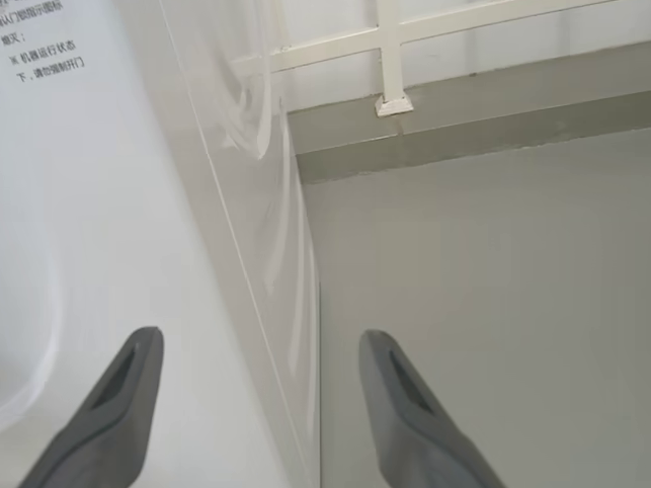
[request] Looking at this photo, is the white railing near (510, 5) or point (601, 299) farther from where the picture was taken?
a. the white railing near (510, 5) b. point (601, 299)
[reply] a. the white railing near (510, 5)
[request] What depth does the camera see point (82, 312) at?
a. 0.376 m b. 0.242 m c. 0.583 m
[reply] b. 0.242 m
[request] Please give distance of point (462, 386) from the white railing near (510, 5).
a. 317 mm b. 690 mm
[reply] b. 690 mm
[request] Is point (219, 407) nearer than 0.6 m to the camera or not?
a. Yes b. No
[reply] a. Yes
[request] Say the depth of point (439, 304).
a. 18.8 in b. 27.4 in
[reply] b. 27.4 in
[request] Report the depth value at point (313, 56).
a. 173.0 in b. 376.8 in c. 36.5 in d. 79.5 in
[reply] c. 36.5 in
